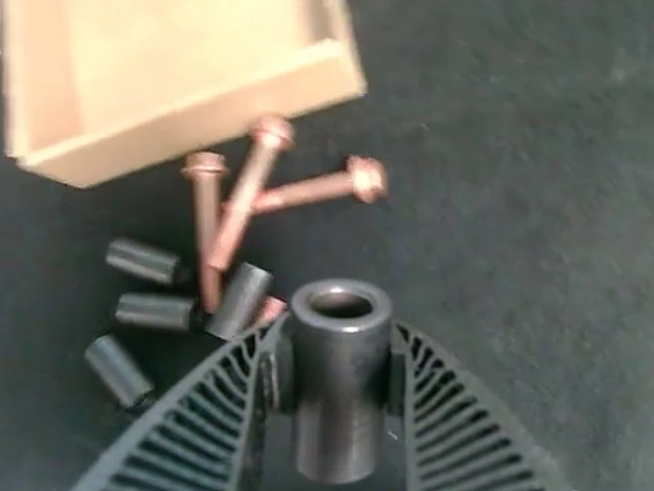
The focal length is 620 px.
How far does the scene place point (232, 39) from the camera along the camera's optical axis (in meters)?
0.32

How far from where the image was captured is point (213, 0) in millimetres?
329

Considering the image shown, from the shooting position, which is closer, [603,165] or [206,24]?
[603,165]

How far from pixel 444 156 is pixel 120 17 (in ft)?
0.64

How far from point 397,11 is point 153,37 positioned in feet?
0.43

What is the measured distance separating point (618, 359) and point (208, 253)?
18.2 centimetres

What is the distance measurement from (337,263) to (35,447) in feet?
0.57

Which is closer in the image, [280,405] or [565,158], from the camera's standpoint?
[280,405]

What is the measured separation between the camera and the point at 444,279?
0.881 ft

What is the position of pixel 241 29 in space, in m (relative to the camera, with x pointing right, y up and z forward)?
(-0.044, 0.111, 0.321)

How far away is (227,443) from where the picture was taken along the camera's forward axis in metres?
0.10

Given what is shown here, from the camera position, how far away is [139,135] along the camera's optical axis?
29.3 cm

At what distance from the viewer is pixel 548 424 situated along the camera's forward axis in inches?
9.60

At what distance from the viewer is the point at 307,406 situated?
0.13m

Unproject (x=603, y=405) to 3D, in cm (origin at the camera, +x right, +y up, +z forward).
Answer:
(10.7, -6.2, 23.9)

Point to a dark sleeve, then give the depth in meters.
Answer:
(340,384), 0.125 meters

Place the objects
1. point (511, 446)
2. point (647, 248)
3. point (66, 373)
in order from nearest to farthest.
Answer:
1. point (511, 446)
2. point (647, 248)
3. point (66, 373)

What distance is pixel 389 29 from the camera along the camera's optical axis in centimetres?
30.3
